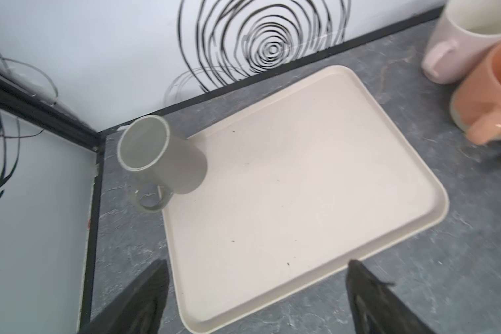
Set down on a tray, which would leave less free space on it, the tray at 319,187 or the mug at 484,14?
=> the tray
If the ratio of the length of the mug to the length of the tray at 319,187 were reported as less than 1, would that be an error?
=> no
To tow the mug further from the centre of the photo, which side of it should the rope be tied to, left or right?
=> right
